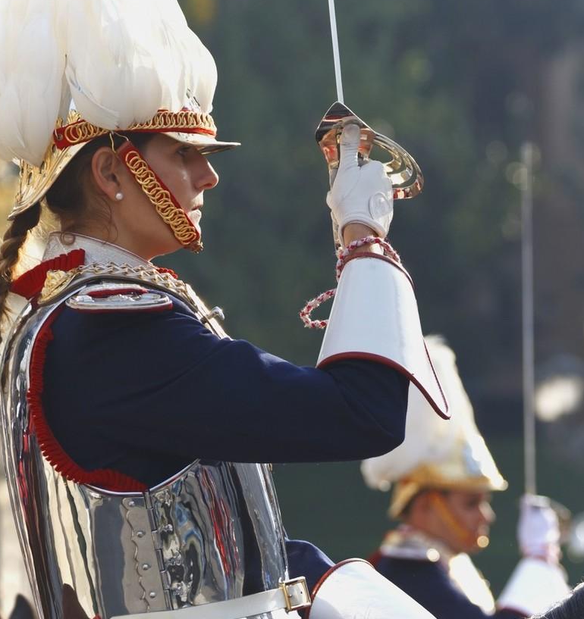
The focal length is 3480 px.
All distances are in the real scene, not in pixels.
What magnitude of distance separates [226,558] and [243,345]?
401mm

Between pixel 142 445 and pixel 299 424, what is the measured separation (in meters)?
0.31

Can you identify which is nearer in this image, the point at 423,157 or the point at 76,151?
the point at 76,151

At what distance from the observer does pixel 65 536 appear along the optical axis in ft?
20.4

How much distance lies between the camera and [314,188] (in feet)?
196

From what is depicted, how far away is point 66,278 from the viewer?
6491mm

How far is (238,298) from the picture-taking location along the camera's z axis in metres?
57.8

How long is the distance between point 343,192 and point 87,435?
68 cm

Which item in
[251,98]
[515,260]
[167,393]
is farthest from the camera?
[515,260]

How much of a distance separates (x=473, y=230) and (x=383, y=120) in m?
4.26

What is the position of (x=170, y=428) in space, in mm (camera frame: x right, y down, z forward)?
(-210, 206, 6014)

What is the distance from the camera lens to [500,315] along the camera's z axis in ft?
250

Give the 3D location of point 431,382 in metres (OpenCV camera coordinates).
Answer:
(0.25, 0.13, 6.24)

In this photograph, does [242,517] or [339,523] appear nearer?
[242,517]

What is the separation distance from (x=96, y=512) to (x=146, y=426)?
0.20 meters

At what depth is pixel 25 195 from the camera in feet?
22.4

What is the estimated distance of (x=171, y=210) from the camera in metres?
6.62

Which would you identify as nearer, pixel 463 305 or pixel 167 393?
pixel 167 393

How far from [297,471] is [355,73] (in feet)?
31.7

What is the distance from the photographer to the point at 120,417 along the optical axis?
19.9ft

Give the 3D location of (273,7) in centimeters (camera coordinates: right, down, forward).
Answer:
(-34, -545, 6276)

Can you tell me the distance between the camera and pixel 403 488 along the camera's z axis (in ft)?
42.1

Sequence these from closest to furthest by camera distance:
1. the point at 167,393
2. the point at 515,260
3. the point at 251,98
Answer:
the point at 167,393 → the point at 251,98 → the point at 515,260
